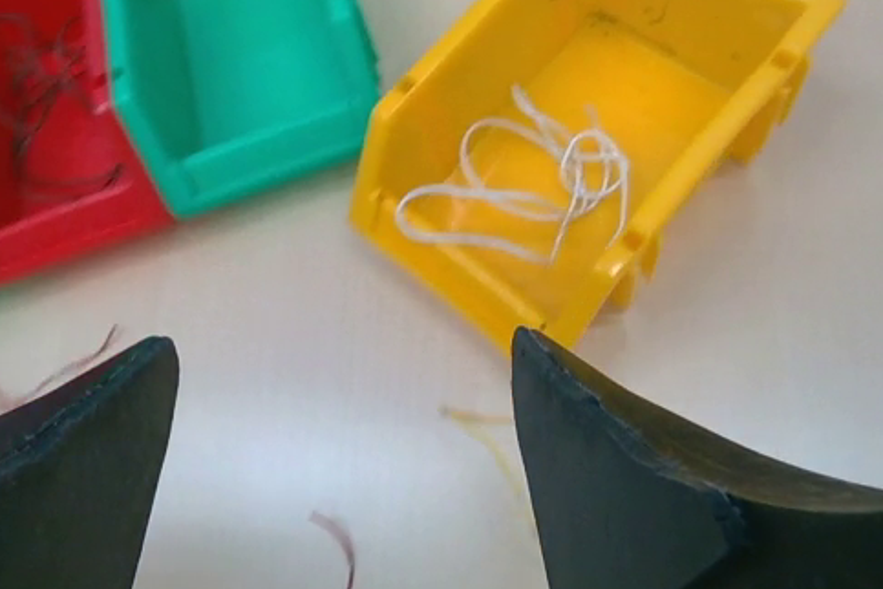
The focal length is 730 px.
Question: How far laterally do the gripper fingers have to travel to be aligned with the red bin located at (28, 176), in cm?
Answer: left by 20.1 centimeters

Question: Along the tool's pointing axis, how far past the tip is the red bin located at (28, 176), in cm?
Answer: about 24.0 centimeters

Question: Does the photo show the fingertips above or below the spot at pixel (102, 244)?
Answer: below

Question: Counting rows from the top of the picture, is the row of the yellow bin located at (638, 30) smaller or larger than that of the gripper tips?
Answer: smaller

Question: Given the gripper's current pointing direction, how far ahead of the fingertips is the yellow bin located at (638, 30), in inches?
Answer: about 9.1 inches

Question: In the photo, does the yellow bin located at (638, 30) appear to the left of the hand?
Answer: no

